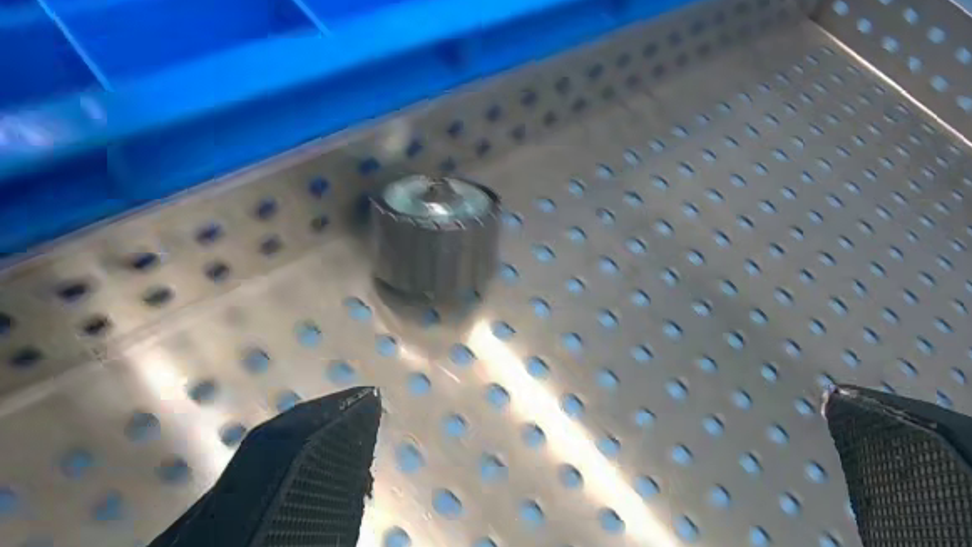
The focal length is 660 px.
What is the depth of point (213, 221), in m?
0.169
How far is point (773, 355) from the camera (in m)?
0.234
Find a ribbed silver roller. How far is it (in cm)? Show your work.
Location: (432, 223)
Endpoints: (374, 236), (496, 240)
Apparent size = sqrt((496 - 374)^2 + (240 - 236)^2) = 122 px
Real size ≈ 3.5 cm
Depth = focal length * real size / apparent size = 660 * 3.5 / 122 = 18.9 cm
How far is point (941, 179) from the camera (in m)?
0.310
